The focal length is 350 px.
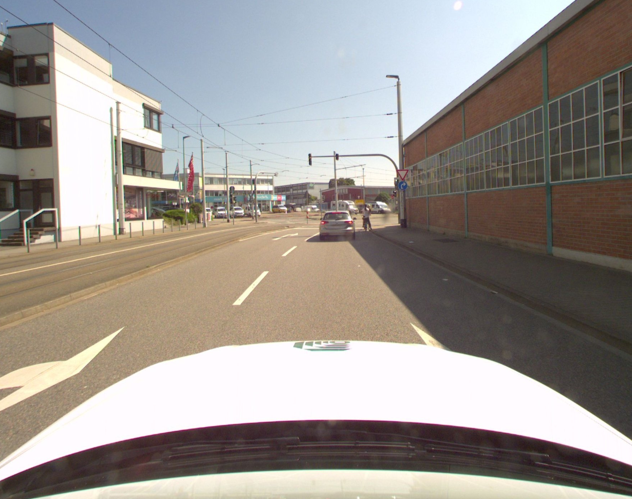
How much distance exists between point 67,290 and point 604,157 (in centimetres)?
1078

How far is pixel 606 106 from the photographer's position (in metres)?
6.64

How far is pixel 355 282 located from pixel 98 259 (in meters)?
8.64

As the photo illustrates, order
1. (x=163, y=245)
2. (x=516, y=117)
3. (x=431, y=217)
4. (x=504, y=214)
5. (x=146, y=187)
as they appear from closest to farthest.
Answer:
1. (x=516, y=117)
2. (x=504, y=214)
3. (x=163, y=245)
4. (x=431, y=217)
5. (x=146, y=187)

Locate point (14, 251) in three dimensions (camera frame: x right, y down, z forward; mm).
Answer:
(-12692, 51, 14738)

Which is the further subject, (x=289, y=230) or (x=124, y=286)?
(x=289, y=230)

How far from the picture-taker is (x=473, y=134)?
12376mm

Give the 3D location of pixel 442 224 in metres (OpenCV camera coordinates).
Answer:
(5.99, -1.20, 16.40)

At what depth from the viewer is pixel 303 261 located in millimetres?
10398

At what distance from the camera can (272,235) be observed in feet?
71.5

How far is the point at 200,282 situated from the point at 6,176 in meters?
18.4

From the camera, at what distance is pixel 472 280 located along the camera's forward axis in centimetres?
727

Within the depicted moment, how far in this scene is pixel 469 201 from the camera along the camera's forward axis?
520 inches

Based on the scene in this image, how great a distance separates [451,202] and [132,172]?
2432 centimetres

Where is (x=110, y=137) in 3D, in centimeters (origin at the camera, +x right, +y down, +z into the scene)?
(-1424, -763, 2331)

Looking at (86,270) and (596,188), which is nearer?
(596,188)

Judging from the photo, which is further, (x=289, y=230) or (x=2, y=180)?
(x=289, y=230)

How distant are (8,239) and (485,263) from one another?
2201 cm

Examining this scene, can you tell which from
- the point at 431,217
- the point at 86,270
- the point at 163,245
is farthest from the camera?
the point at 431,217

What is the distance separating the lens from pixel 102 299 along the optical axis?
20.8 feet

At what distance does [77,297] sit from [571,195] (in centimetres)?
1043

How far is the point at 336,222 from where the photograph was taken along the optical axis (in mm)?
16783

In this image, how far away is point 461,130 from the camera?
13442 millimetres
